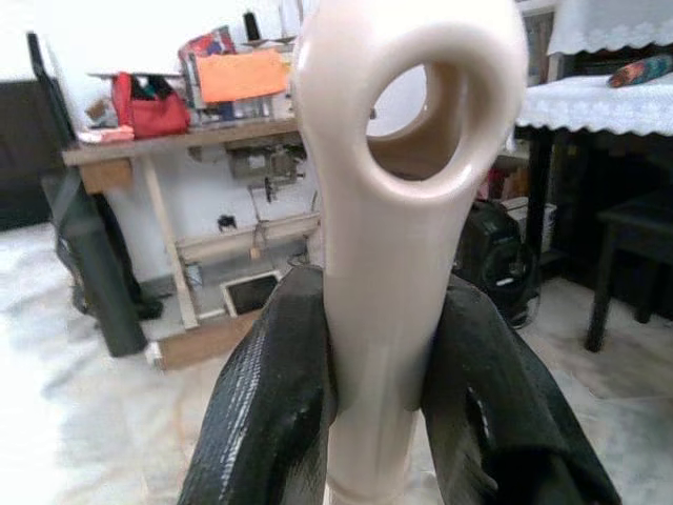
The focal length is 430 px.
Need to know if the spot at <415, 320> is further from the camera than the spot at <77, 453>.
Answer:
No
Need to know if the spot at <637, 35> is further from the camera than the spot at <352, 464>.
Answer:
Yes
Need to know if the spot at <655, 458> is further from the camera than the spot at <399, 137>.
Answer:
Yes
